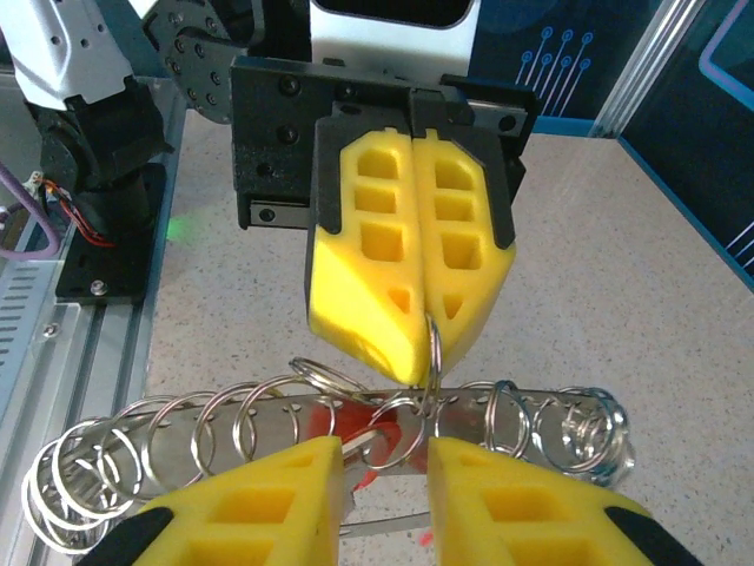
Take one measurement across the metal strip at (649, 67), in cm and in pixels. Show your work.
Real size ≈ 5.5 cm
Opposite edges: (631, 57), (659, 74)
Apparent size = √((659 - 631)² + (74 - 57)²) = 33 px
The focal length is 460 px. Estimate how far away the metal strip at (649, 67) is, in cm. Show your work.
Distance = focal length · real size / apparent size = 460 · 5.5 / 33 = 76.7 cm
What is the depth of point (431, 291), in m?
0.107
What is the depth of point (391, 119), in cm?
13.1
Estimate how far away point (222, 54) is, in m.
0.214
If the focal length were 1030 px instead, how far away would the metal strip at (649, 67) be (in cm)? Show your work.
Distance = focal length · real size / apparent size = 1030 · 5.5 / 33 = 171.7 cm
